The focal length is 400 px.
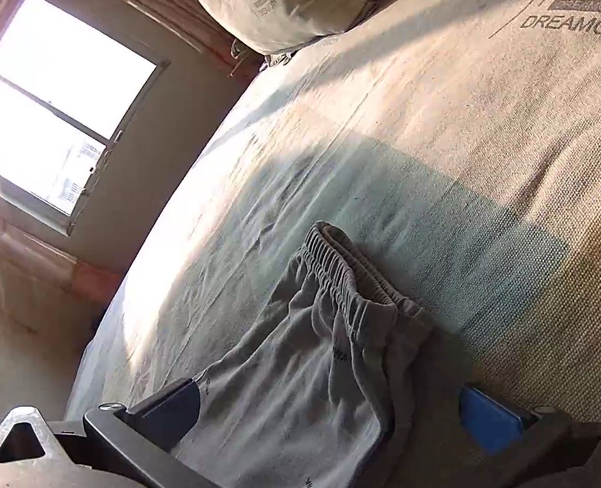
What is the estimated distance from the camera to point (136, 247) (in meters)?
2.719

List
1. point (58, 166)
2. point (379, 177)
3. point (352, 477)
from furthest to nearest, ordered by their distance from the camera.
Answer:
point (58, 166)
point (379, 177)
point (352, 477)

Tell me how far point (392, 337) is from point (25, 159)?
315.1 cm

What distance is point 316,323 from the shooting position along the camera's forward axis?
22.8cm

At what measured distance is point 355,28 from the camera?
0.608 metres

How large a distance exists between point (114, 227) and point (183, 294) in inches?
92.93

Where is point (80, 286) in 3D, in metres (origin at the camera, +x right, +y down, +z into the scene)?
(-1.576, 0.262, 2.563)

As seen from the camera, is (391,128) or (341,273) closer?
(341,273)

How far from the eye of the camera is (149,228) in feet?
8.834

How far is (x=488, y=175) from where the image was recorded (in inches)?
7.34

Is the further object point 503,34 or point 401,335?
point 503,34

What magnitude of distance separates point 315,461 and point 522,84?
0.780ft

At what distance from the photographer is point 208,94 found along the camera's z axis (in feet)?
8.005

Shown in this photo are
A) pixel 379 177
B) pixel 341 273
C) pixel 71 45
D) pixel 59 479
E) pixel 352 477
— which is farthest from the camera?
pixel 71 45

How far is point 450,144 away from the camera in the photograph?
0.743ft

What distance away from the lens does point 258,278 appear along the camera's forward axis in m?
0.371

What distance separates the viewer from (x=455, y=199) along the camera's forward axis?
7.88 inches

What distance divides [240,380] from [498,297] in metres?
0.203

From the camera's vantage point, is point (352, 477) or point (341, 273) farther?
point (341, 273)

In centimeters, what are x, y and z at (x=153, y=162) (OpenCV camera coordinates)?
(-98.2, -55.7, 254.2)

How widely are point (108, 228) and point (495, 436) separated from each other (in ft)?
9.569

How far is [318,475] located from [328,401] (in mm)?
40

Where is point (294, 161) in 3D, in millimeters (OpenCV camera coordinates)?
(-8, -97, 468)
